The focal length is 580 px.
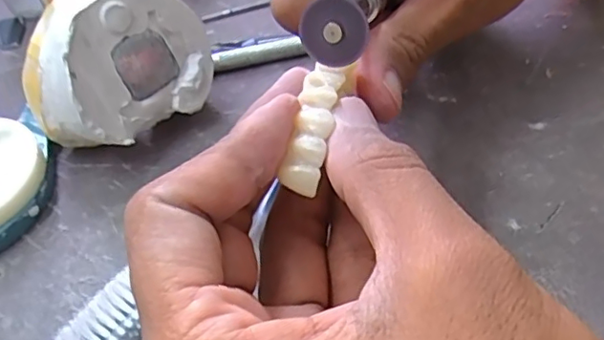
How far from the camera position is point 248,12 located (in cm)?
28.8

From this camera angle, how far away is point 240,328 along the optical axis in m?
0.106

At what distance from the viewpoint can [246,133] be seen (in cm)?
13.2

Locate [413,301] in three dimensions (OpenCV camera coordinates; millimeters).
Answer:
(20, 23, 102)

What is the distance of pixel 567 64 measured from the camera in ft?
0.788

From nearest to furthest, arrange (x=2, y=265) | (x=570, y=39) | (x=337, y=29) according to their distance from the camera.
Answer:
(x=337, y=29) → (x=2, y=265) → (x=570, y=39)

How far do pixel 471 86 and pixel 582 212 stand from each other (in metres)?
0.070

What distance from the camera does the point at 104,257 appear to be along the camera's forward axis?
0.199 m

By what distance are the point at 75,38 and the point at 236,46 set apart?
0.085 meters

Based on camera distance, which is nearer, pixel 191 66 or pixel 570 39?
pixel 191 66

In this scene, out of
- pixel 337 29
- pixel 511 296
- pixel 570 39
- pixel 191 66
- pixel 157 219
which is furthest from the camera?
pixel 570 39

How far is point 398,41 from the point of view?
0.558 feet

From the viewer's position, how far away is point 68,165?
228 mm

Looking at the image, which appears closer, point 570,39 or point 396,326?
point 396,326

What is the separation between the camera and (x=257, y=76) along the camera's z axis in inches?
10.04

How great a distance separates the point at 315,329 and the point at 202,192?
0.039m

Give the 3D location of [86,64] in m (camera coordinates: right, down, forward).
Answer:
(-0.074, -0.036, 0.201)

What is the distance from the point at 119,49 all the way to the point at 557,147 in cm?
16.1

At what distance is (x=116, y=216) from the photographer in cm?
21.0

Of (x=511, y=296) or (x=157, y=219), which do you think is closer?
(x=511, y=296)

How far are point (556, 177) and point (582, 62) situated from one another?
66 millimetres

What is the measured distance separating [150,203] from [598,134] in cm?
16.9

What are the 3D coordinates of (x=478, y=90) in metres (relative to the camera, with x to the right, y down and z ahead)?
(0.071, -0.032, 0.235)
